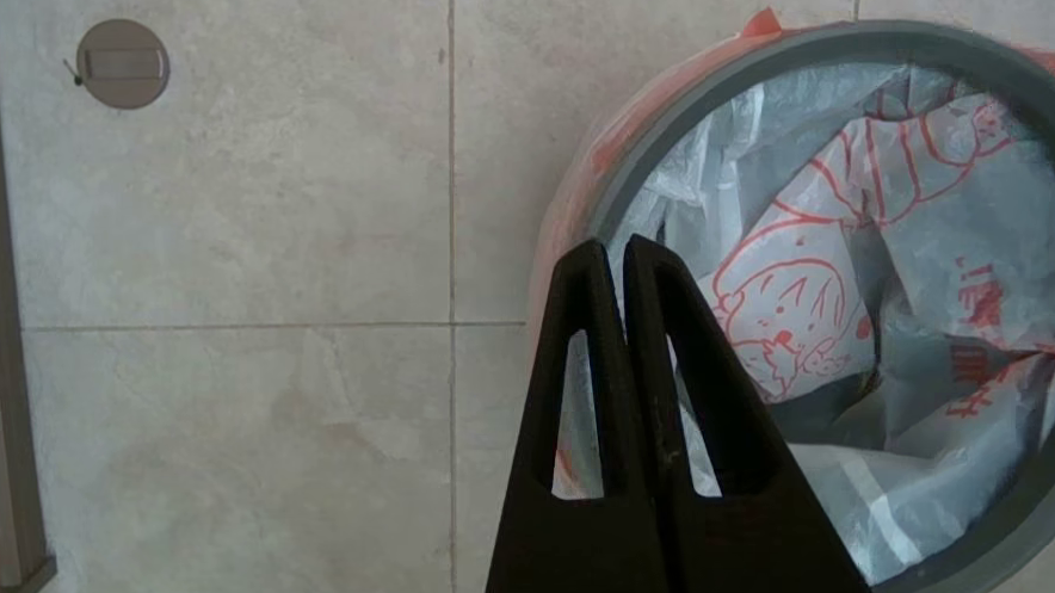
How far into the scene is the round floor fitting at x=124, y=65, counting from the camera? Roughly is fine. 21 in
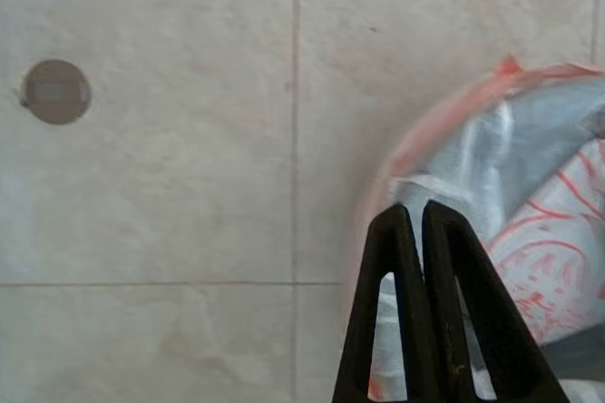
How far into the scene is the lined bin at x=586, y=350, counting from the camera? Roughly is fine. 17 in
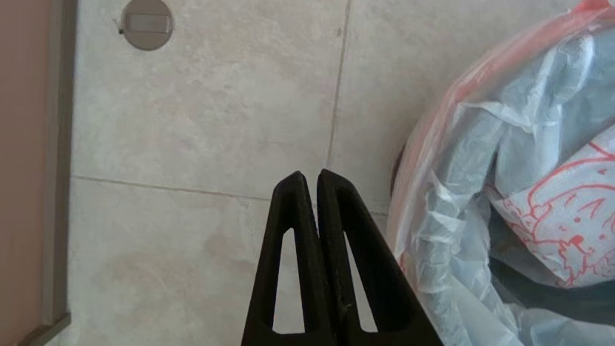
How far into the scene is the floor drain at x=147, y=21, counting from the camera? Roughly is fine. 22 in
